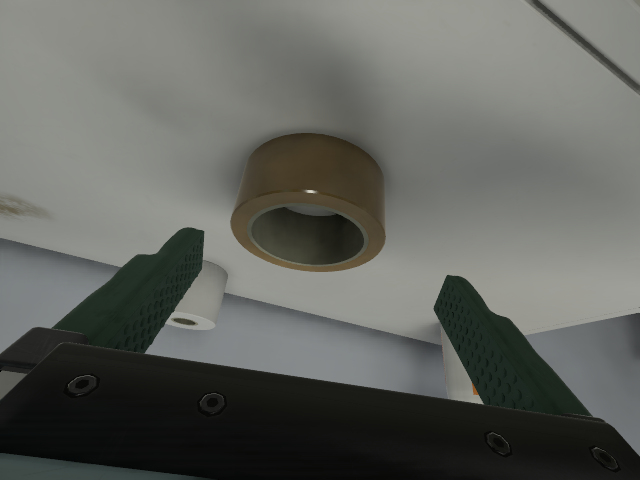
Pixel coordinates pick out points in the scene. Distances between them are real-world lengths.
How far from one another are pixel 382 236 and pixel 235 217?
0.094 metres

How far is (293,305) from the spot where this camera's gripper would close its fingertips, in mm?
344

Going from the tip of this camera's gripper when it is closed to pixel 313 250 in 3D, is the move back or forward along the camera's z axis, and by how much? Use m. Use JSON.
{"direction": "forward", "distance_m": 0.109}

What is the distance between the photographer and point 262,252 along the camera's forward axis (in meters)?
0.244

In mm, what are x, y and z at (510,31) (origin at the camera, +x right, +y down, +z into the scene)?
(83, -91, 143)

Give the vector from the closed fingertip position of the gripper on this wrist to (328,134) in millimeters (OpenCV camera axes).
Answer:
(3, -79, 49)

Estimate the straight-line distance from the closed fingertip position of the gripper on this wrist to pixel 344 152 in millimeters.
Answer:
82

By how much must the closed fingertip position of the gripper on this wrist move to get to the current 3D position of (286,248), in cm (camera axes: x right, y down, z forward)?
(-2.8, -0.8, 10.4)

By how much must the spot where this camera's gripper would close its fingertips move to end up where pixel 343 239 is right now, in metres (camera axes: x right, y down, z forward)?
(0.016, -0.015, 0.103)

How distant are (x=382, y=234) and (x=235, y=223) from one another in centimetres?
9.5

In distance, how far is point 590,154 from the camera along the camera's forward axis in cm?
19.6

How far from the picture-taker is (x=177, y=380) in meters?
0.057

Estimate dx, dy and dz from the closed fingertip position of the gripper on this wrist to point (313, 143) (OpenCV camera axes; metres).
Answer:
(-0.006, -0.072, 0.044)

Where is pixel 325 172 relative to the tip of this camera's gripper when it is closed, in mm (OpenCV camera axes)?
(1, -53, 33)

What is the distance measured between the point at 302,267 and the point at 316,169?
3.86 inches

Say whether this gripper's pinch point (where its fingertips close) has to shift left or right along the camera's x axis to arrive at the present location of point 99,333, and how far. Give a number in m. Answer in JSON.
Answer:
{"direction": "left", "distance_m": 0.056}

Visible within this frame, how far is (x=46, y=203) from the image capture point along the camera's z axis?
11.80 inches

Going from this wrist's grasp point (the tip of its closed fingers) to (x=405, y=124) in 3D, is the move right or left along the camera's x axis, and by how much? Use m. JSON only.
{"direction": "right", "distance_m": 0.047}

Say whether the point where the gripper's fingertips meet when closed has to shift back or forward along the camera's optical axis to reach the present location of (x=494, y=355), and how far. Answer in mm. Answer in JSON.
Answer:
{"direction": "back", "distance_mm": 43}

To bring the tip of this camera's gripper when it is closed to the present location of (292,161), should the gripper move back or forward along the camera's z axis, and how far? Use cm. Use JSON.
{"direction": "forward", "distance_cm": 3.7}
